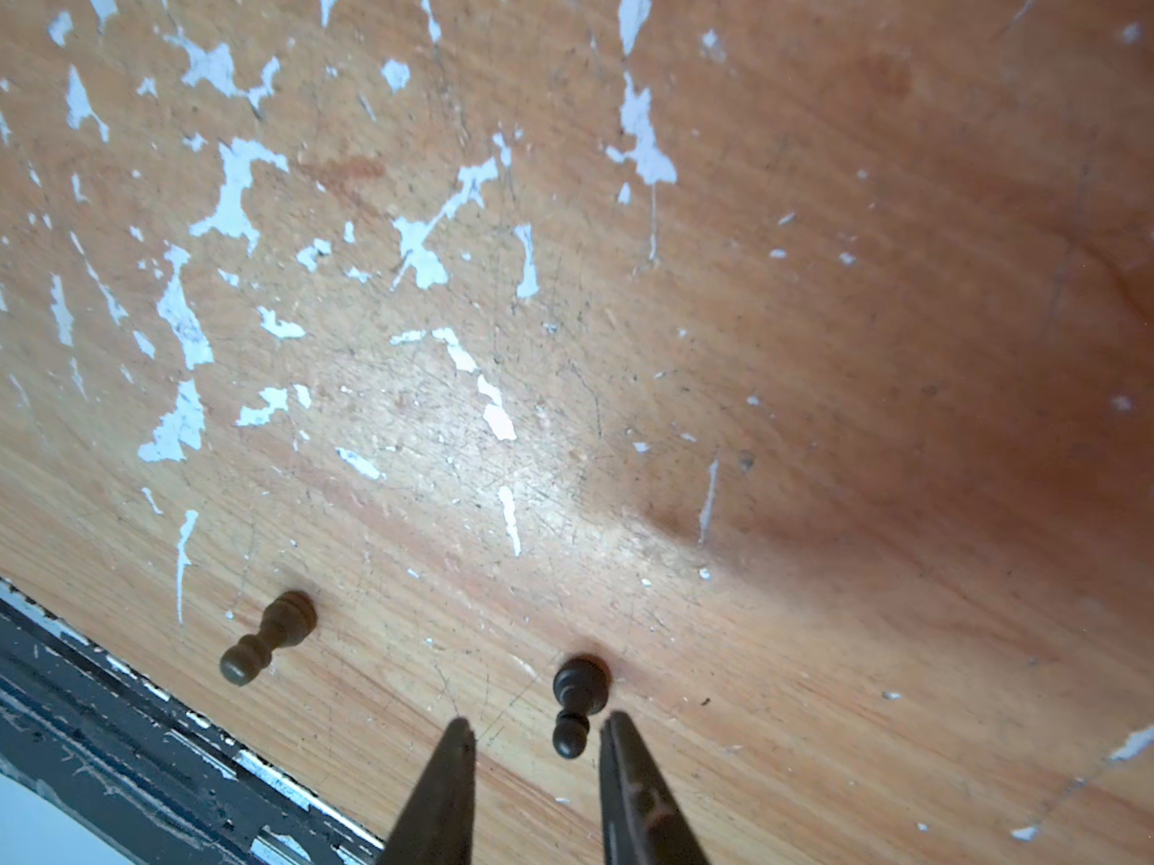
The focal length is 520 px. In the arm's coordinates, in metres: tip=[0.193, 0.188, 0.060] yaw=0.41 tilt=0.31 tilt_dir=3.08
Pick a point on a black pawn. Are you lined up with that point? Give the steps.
Black pawn: at (573, 701)
Going straight down, the gripper lands at: (595, 589)
Gap right in the image ≈ -0.003 m
Gap up in the image ≈ -0.026 m
Image right, in the arm's axes = (cos(yaw), sin(yaw)) = (cos(0.41), sin(0.41)) = (0.917, 0.399)
Image up, in the arm's axes = (-sin(yaw), cos(yaw)) = (-0.399, 0.917)
Move = gap right × image right + gap up × image up = -0.003 × (0.917, 0.399) + (-0.026) × (-0.399, 0.917) = (0.008, -0.025) m
Goal = tip + move = (0.193, 0.188) + (0.008, -0.025) = (0.201, 0.163) m
Distance to move = √(0.008² + (-0.025)²) = 0.026 m
Lined up (within 0.02 m)? 0.026 ≥ 0.02, so no
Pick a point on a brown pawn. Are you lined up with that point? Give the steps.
Brown pawn: at (266, 638)
Going straight down, the gripper lands at: (595, 589)
Gap right in the image ≈ -0.099 m
Gap up in the image ≈ -0.025 m
Image right, in the arm's axes = (cos(yaw), sin(yaw)) = (cos(0.41), sin(0.41)) = (0.917, 0.399)
Image up, in the arm's axes = (-sin(yaw), cos(yaw)) = (-0.399, 0.917)
Move = gap right × image right + gap up × image up = -0.099 × (0.917, 0.399) + (-0.025) × (-0.399, 0.917) = (-0.081, -0.062) m
Goal = tip + move = (0.193, 0.188) + (-0.081, -0.062) = (0.112, 0.126) m
Distance to move = √((-0.081)² + (-0.062)²) = 0.102 m
Lined up (within 0.02 m)? 0.102 ≥ 0.02, so no
